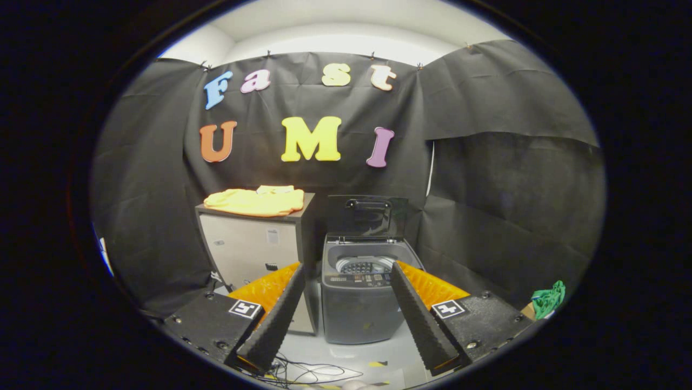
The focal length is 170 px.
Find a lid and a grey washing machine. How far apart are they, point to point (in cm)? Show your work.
Lid: at (366, 215), depth ≈ 73.2 cm
Grey washing machine: at (366, 244), depth ≈ 71.8 cm
Offset in the image plane ≈ 14.1 cm
Depth offset = 73.2 - 71.8 = 1.4 cm
Total distance = sqrt(offset in the image plane^2 + depth offset^2) = sqrt(14.1^2 + 1.4^2) = 14.2 cm
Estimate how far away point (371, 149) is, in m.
1.059
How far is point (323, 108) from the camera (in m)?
0.900
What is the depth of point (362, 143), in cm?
102.7
